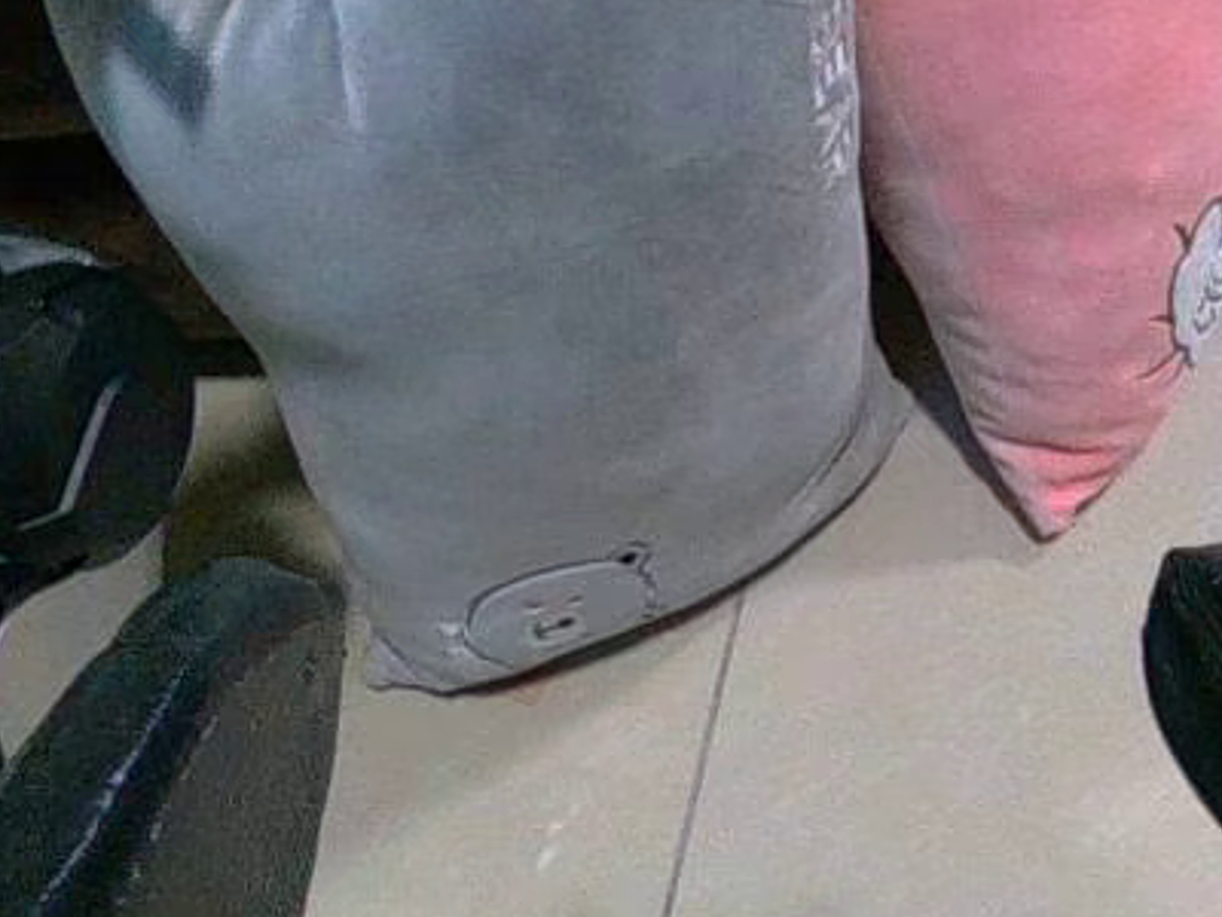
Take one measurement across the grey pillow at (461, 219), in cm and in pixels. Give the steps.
Real span: about 20.9 cm
Endpoints: (243, 330), (851, 22)
Span in the image = sqrt((851 - 243)^2 + (330 - 22)^2) = 682 px
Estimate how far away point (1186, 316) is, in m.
0.485
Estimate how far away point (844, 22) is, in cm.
36.6
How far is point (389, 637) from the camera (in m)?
0.504
